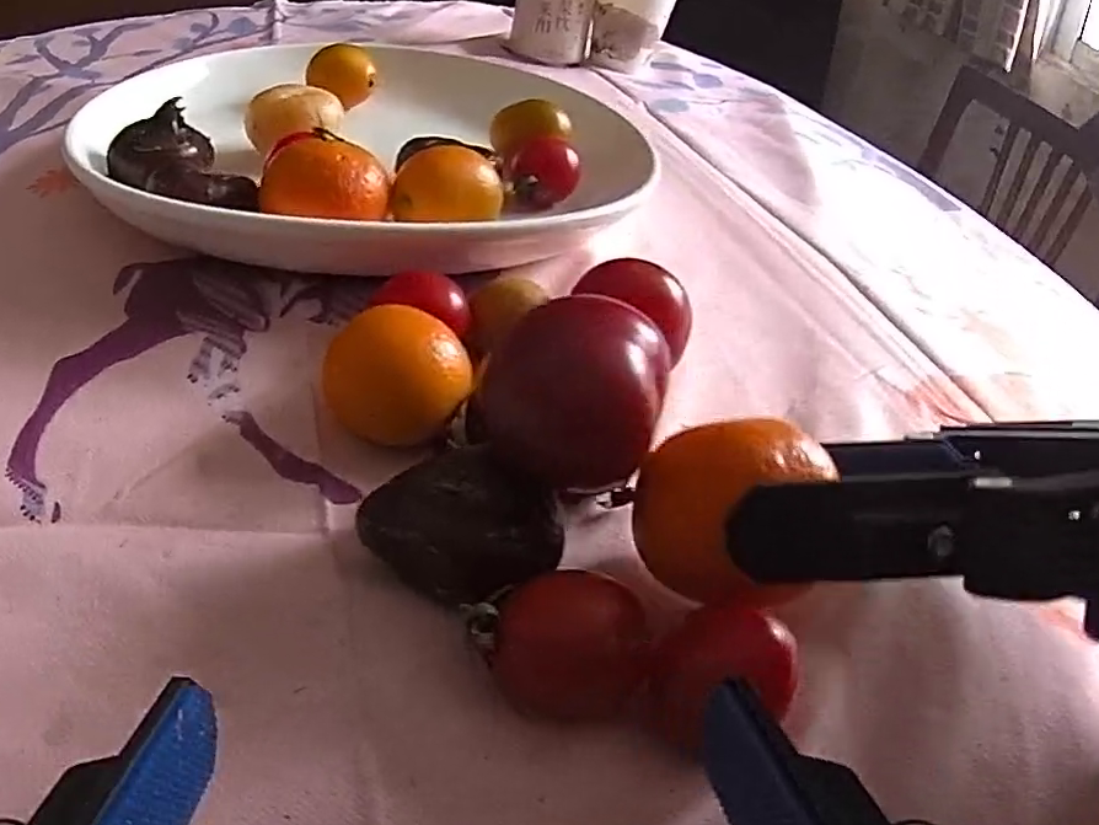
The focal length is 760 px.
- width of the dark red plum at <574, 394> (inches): 1.4
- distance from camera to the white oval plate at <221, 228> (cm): 21.2
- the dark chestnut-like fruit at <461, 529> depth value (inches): 5.9
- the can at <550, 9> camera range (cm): 51.6
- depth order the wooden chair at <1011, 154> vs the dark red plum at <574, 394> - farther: wooden chair
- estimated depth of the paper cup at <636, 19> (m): 0.525
